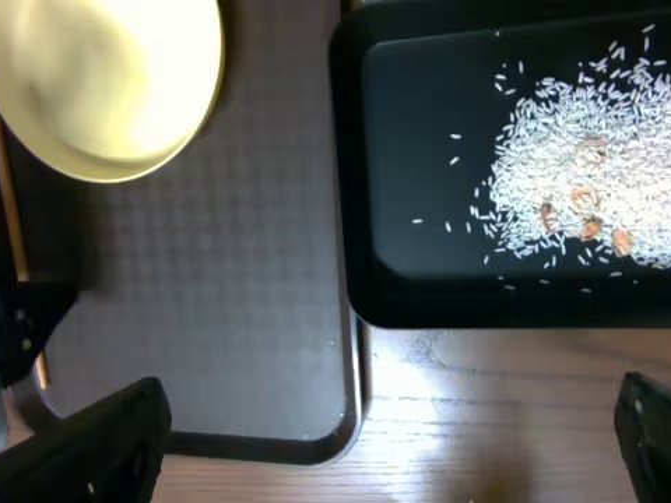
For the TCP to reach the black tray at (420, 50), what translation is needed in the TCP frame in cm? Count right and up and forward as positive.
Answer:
+2.1, +6.7, +23.7
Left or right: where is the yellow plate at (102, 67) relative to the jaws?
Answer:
left
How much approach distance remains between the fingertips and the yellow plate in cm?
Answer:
27.0
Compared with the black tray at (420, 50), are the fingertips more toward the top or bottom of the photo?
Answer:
bottom
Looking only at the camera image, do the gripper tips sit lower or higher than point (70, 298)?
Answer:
lower
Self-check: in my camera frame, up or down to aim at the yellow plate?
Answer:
up
